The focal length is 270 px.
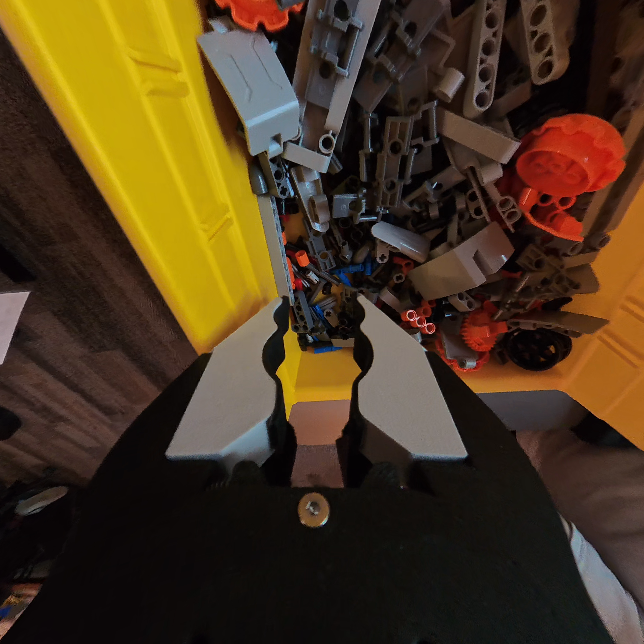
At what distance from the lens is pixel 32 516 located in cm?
204.9

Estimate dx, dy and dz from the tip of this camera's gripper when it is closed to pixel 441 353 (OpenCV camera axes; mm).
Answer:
(86, 37, 41)

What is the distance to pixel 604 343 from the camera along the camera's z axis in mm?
155

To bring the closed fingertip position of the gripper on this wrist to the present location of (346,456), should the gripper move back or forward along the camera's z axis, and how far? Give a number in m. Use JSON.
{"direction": "forward", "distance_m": 0.118}

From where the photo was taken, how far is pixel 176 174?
89 millimetres

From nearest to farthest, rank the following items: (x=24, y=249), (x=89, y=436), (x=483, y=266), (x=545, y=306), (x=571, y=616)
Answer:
(x=571, y=616) → (x=483, y=266) → (x=545, y=306) → (x=24, y=249) → (x=89, y=436)

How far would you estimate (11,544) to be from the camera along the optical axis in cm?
190.5

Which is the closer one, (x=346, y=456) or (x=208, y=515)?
(x=208, y=515)

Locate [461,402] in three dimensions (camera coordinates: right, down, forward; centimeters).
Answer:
(3.9, 2.2, 7.6)

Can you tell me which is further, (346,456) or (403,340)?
(346,456)

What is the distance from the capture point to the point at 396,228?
0.153 m

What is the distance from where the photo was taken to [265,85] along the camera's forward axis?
0.338 ft

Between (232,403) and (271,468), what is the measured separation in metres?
0.098

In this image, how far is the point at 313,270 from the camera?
0.601 ft

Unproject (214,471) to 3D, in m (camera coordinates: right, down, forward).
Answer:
(-0.025, 0.035, 0.062)

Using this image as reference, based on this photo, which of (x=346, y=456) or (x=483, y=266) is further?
(x=346, y=456)

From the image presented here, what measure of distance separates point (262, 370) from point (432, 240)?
0.437 feet

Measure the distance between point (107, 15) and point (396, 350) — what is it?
0.392 feet

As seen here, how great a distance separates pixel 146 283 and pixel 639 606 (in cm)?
131.0

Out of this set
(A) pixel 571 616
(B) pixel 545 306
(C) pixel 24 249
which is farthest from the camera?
(C) pixel 24 249

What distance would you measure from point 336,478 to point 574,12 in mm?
2264

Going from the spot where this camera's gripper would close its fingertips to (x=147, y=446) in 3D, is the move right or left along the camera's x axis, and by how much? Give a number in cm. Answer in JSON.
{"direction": "left", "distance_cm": 4.2}

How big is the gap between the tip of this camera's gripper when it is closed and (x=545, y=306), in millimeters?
153

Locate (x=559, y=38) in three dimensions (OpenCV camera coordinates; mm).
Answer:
(81, -96, 91)

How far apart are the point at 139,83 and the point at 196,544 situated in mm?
112

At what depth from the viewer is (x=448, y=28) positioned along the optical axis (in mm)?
106

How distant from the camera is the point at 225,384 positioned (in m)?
0.082
